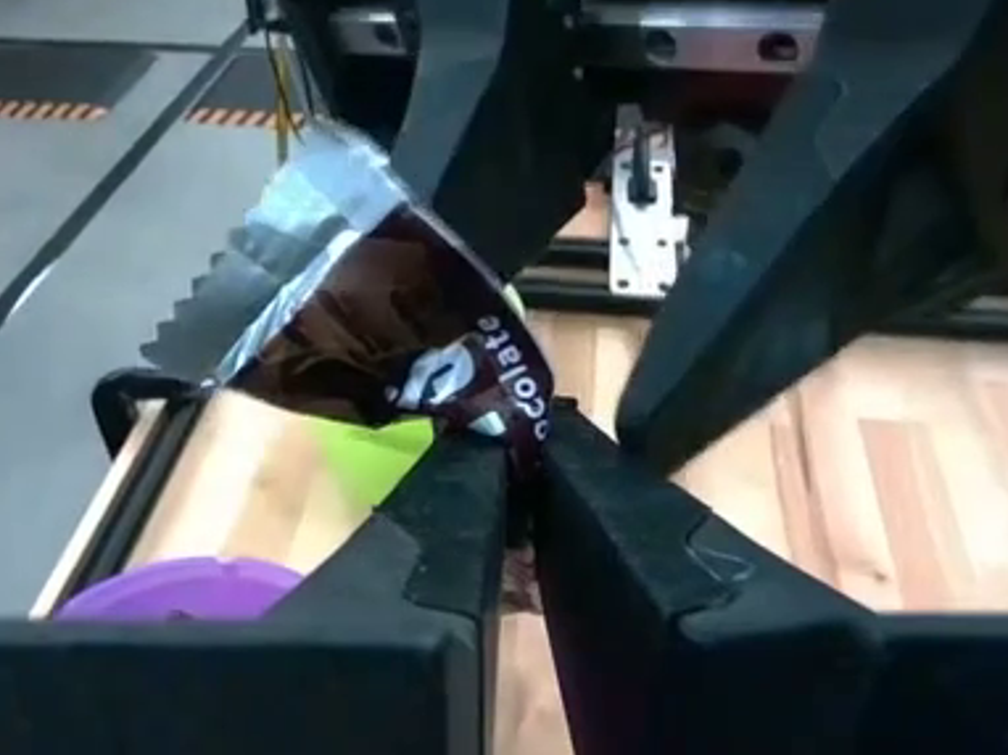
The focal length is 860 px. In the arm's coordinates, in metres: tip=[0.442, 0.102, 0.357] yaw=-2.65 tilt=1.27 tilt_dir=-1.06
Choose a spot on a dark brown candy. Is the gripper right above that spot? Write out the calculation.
Dark brown candy: pixel (378, 323)
Where the gripper would land: (519, 440)
Error right in the image: about -0.015 m
Error up in the image: about -0.008 m, ignoring height (the point only appears above the landing spot because of the viewpoint)
Image right, in the arm's axes = (cos(yaw), sin(yaw)) = (cos(-2.65), sin(-2.65)) = (-0.882, -0.472)
Image up, in the arm's axes = (-sin(yaw), cos(yaw)) = (0.472, -0.882)
Move = error right * image right + error up * image up = -0.015 * (-0.882, -0.472) + (-0.008) * (0.472, -0.882) = (0.009, 0.014) m
Goal = tip + move = (0.442, 0.102) + (0.009, 0.014) = (0.451, 0.116) m
Distance to move = sqrt(0.009^2 + 0.014^2) = 0.017 m
Lined up (within 0.02 m)? 0.017 < 0.02, so yes
